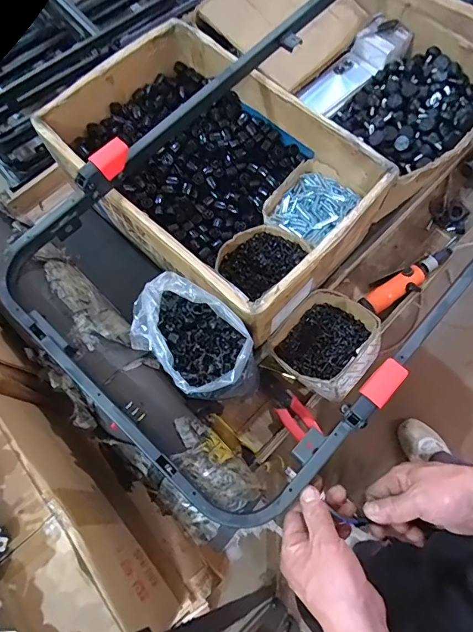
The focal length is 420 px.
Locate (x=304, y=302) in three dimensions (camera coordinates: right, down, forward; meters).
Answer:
(0.119, -0.023, 0.736)

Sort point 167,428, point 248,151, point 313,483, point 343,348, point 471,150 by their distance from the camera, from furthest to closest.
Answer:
point 471,150
point 248,151
point 343,348
point 167,428
point 313,483

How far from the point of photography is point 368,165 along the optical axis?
2.279 feet

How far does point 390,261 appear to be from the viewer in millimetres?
851

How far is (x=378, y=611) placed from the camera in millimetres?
393

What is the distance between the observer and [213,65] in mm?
804

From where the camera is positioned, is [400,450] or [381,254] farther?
[400,450]

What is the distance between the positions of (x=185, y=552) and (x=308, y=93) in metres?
0.892

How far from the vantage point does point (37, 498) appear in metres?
0.443

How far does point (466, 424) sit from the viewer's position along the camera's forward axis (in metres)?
1.322

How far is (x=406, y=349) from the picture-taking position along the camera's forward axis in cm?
51.8

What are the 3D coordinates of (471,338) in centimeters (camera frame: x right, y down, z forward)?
(74.1, 7.2, 132.5)

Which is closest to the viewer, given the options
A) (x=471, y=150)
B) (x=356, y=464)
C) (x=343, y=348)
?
(x=343, y=348)

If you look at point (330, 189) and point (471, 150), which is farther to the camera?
point (471, 150)

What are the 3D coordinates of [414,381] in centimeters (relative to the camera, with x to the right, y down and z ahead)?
(57.5, 21.0, 136.0)

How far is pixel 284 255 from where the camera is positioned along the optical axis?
0.729 m

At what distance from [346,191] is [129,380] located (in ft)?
1.679

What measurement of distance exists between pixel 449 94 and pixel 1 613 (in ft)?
3.440

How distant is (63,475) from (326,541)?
30.9 cm

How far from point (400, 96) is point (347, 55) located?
0.581ft

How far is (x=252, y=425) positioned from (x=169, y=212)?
16.40 inches

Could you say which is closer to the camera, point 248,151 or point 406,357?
point 406,357

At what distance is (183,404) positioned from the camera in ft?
1.888
